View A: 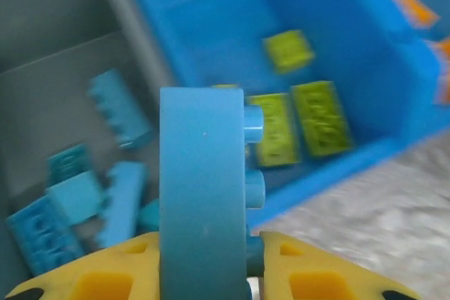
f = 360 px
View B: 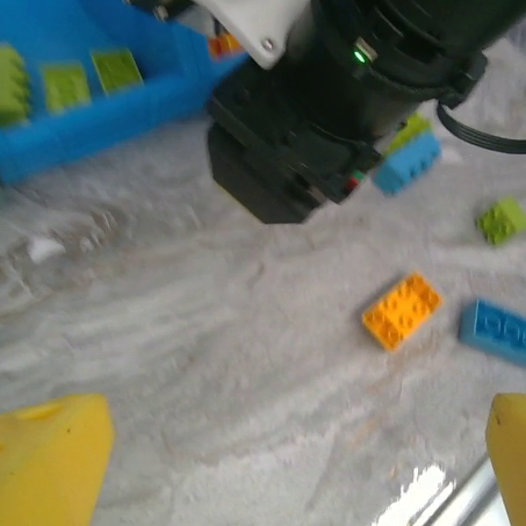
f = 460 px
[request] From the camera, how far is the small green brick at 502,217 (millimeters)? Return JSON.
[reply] {"result_mm": 388}
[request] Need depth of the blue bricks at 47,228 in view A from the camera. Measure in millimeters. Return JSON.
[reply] {"result_mm": 261}
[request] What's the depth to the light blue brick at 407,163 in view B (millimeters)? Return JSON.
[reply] {"result_mm": 386}
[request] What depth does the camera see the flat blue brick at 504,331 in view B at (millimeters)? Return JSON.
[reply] {"result_mm": 340}
